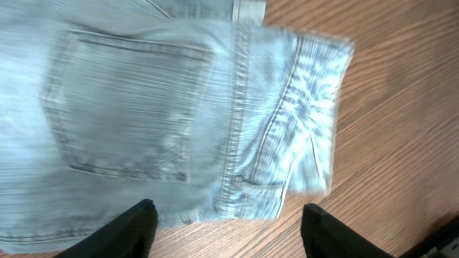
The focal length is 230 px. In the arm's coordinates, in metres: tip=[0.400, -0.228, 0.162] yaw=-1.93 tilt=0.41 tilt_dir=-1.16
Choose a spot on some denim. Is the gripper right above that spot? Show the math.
Denim: pixel (173, 113)
Going straight down, the gripper lands at: (183, 133)
Error right in the image ≈ -0.011 m
Error up in the image ≈ 0.023 m
Image right, in the arm's axes = (cos(yaw), sin(yaw)) = (cos(-1.93), sin(-1.93)) = (-0.352, -0.936)
Image up, in the arm's axes = (-sin(yaw), cos(yaw)) = (0.936, -0.352)
Move = error right × image right + error up × image up = -0.011 × (-0.352, -0.936) + 0.023 × (0.936, -0.352) = (0.025, 0.002) m
Target = tip + move = (0.400, -0.228) + (0.025, 0.002) = (0.425, -0.226) m
Distance to move = √(0.025² + 0.002²) = 0.025 m
Lined up (within 0.02 m)? 0.025 ≥ 0.02, so no
